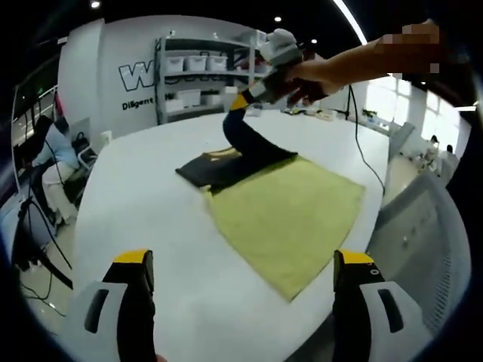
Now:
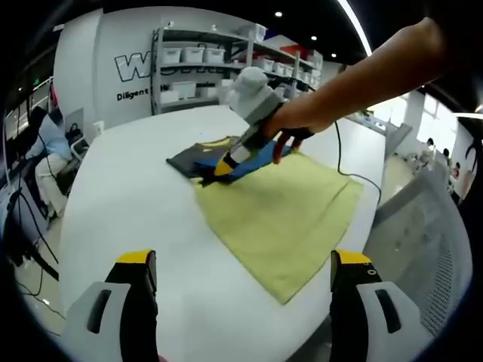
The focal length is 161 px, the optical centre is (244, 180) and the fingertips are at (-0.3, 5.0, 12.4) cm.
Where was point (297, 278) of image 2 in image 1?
[302, 277]
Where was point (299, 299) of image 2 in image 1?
[304, 296]
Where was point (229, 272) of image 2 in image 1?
[237, 273]
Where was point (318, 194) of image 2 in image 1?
[323, 196]
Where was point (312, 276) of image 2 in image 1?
[317, 274]
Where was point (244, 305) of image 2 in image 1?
[252, 303]
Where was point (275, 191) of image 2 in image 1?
[281, 195]
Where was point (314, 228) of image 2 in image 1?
[318, 229]
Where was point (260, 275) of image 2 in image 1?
[266, 275]
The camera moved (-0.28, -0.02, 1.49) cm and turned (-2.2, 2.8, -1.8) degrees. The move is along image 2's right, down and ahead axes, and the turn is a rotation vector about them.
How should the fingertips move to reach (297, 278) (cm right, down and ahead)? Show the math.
In image 1: (302, 277)
Lens distortion: too large to triangulate
Depth ≈ 16.3 cm
Right of the camera ≈ 6.4 cm
Down from the camera ≈ 12.1 cm
From the fingertips = (right, down, depth) − fingertips = (6.4, 12.1, 16.3) − (-0.3, 5.0, 12.4) = (6.7, 7.1, 3.9) cm
Would closing now pinch that exact spot? no
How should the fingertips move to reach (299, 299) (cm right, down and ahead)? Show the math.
In image 1: (304, 296)
Lens distortion: large, but it mostly cancels out here
With the camera's turn undone = (304, 296) rotated by (2.2, -2.8, 1.8) degrees = (290, 287)
Disparity in y = 287 − 299 = -12 px
Pixels from centre = 287 − 180 = 107 px
Depth = (focal length × move down − pixels from centre × move ahead) / disparity = (161 × (-0.02) − 107 × 1.49) / (-12) = (-3.22 − 159.43) / (-12) = -162.65 / (-12) = 13.6 cm
Right of the camera ≈ 6.1 cm
Down from the camera ≈ 13.4 cm
From the fingertips = (right, down, depth) − fingertips = (6.1, 13.4, 13.6) − (-0.3, 5.0, 12.4) = (6.4, 8.4, 1.2) cm
Would closing now pinch that exact spot? no
